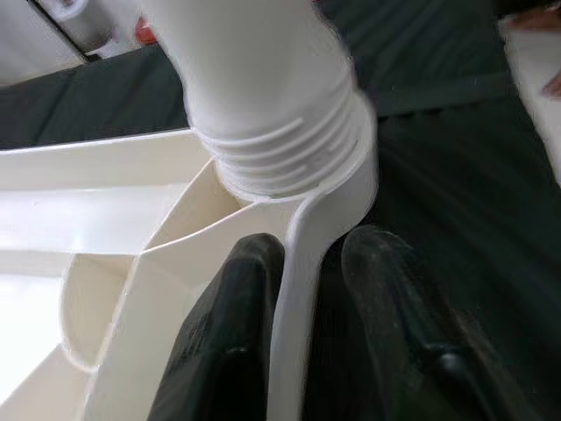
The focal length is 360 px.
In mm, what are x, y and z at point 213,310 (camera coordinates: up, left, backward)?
(-18, 13, -64)

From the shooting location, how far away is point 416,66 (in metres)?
0.186

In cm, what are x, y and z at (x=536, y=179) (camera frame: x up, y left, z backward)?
(1.1, -9.6, -13.8)

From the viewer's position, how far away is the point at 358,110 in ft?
0.386

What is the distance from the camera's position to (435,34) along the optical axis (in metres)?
0.190

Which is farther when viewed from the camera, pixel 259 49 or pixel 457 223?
pixel 457 223

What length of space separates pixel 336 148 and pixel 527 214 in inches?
3.13

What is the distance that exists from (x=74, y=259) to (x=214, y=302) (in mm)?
112

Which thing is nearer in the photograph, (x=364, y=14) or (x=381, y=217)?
(x=381, y=217)

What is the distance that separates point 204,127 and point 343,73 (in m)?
0.044

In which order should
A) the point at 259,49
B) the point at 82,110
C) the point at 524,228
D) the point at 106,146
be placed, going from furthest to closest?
1. the point at 82,110
2. the point at 106,146
3. the point at 524,228
4. the point at 259,49

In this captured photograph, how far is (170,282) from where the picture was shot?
5.52 inches

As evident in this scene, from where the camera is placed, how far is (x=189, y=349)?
0.198 ft

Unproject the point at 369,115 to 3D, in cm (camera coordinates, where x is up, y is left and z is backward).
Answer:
(3.2, -2.8, -12.2)

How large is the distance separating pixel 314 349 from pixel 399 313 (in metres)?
0.071

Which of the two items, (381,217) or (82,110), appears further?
(82,110)

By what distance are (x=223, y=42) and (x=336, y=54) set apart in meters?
0.034

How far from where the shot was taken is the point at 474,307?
0.405 ft

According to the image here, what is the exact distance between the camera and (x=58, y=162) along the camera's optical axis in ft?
0.690

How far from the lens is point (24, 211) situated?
23.5 cm

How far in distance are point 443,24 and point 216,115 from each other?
0.506 feet

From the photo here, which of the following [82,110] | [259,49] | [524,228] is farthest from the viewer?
[82,110]

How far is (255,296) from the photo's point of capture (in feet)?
0.221
